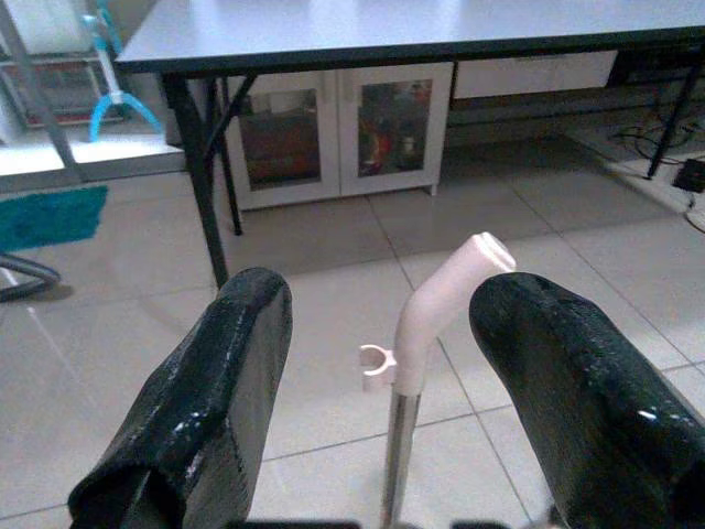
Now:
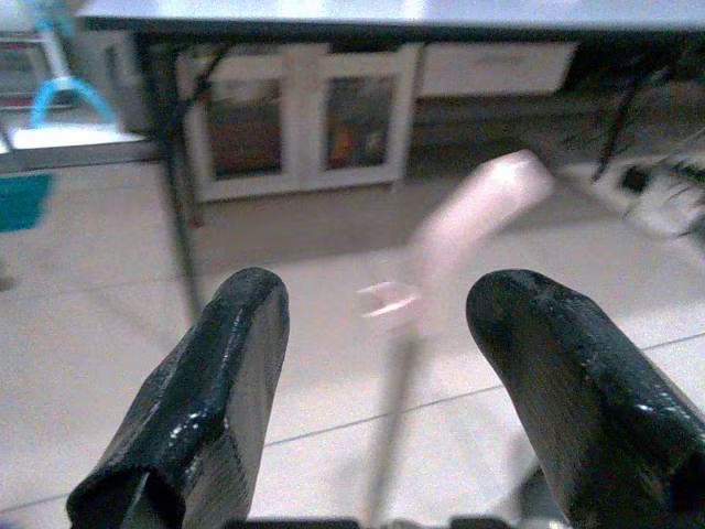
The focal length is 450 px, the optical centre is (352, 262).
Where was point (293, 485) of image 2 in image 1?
[320, 494]
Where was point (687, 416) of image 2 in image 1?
on the gripper
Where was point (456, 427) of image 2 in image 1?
[485, 442]
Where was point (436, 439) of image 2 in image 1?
[464, 454]
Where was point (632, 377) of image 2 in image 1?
on the gripper
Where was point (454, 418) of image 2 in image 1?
[483, 433]
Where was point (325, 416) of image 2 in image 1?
[353, 426]
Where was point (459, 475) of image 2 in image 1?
[487, 493]
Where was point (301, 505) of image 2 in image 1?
[327, 515]
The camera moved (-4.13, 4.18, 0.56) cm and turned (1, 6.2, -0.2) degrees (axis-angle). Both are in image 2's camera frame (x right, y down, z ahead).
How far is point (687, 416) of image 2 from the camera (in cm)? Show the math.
Same point in image 1: it moves with the camera, so can't triangulate
Depth ≈ 5.9 cm
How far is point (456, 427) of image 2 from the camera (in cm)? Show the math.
Same point in image 1: (485, 442)
Lens distortion: small
With the camera's turn undone = (485, 442) rotated by (-1, -6.2, 0.2) degrees = (434, 447)
Shift in x = 434 - 456 = -22 px
Pixels from centre = 434 - 352 = 82 px
Depth = (focal length × move right - pixels from centre × move ahead) / shift = (450 × (-4.13) - 82 × 0.56) / (-22) = (-1858.5 - 45.92) / (-22) = -1904.42 / (-22) = 86.6 cm
